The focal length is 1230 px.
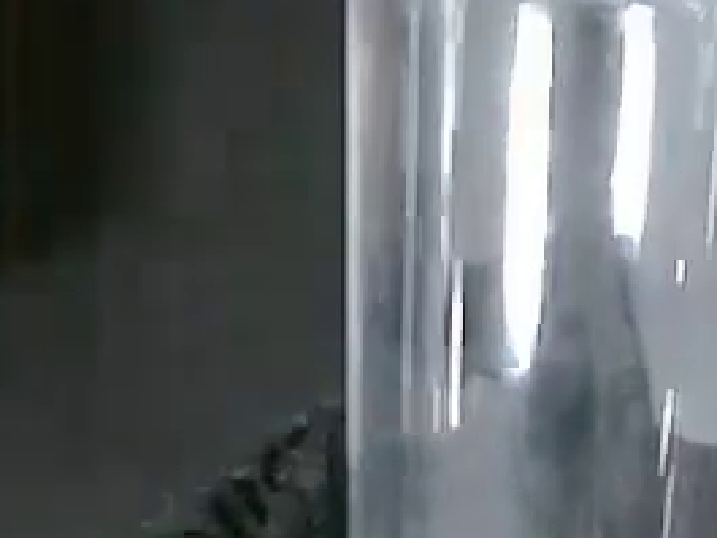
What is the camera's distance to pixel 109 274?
21.6 cm

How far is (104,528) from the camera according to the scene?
0.217m

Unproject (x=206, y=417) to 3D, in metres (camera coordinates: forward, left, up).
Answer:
(0.216, 0.026, -0.026)

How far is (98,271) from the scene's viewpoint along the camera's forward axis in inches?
8.49

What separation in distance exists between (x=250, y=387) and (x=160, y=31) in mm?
62

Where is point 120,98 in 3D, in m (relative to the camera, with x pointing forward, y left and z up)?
(0.214, 0.040, 0.029)

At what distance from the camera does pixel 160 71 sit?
0.700ft

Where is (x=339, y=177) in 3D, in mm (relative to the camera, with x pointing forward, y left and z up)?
(212, 3, 16)

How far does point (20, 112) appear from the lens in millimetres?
215

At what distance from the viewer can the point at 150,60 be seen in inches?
8.40

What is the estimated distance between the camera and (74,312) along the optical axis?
21.6cm

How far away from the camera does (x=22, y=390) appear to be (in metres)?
0.217

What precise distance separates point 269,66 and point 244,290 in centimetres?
3.8

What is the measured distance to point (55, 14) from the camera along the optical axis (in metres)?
0.214
